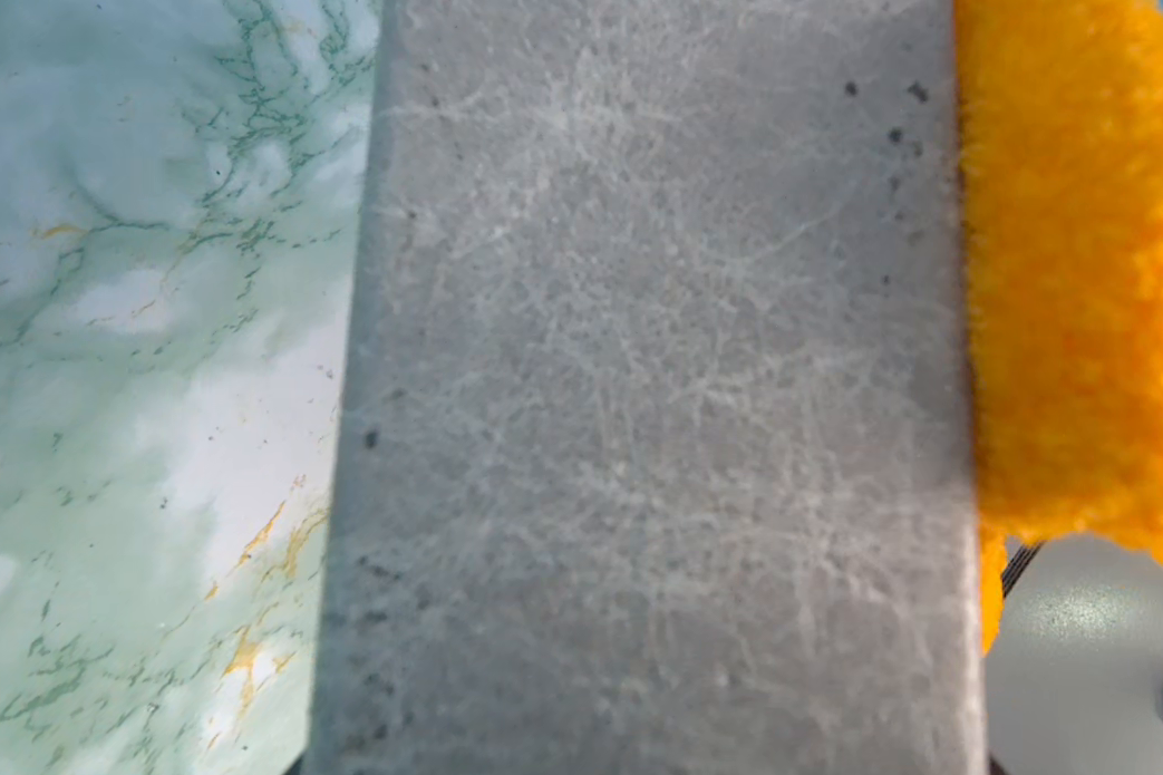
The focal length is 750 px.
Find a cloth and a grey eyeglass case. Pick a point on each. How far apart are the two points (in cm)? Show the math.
Cloth: pixel (1124, 252), depth: about 6.4 cm
Grey eyeglass case: pixel (649, 341), depth: about 7.5 cm
Difference in the image plane: about 4.1 cm
Depth difference = 7.5 - 6.4 = 1.1 cm
Total distance = sqrt(difference in the image plane^2 + depth difference^2) = sqrt(4.1^2 + 1.1^2) = 4.2 cm
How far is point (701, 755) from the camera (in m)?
0.070
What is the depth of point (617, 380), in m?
0.074
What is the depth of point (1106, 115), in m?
0.070
